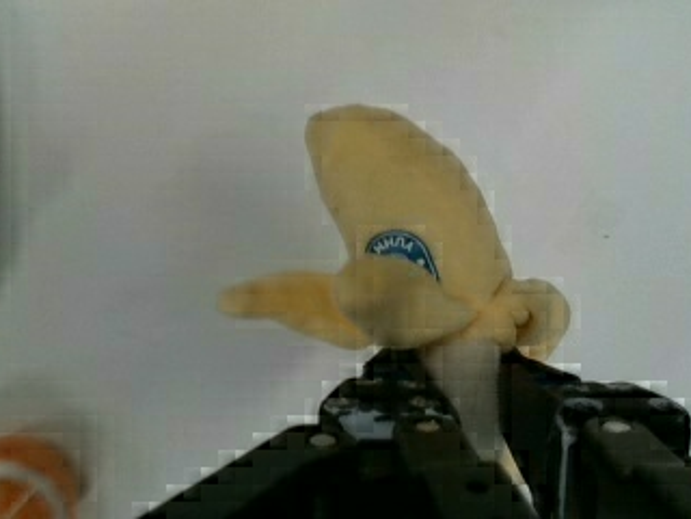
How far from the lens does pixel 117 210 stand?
0.267m

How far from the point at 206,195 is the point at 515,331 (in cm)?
14.3

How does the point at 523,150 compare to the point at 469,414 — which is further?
the point at 523,150

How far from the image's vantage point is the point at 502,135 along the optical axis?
263 millimetres

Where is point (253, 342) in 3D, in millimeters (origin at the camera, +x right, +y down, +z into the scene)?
(-36, 33, 263)

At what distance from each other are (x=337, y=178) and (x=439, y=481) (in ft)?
0.372

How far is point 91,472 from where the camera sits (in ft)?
0.856

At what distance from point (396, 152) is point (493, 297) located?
4.8 centimetres

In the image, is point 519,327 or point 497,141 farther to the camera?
point 497,141

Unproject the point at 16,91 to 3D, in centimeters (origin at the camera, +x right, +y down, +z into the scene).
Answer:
(-13.3, -6.8, 26.6)

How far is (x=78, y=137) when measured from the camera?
266 mm

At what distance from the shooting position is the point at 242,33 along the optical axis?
263 millimetres

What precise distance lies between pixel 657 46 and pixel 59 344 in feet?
0.857

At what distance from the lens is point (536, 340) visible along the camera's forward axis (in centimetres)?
18.1

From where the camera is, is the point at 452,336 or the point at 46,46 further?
the point at 46,46

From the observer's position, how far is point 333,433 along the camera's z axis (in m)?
0.113

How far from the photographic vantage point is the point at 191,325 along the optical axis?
10.43 inches

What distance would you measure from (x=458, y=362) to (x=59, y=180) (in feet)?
0.604

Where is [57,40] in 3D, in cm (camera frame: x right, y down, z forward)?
(-11.6, -8.8, 26.5)

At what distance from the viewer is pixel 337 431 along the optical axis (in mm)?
116

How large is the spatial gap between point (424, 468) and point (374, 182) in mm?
104
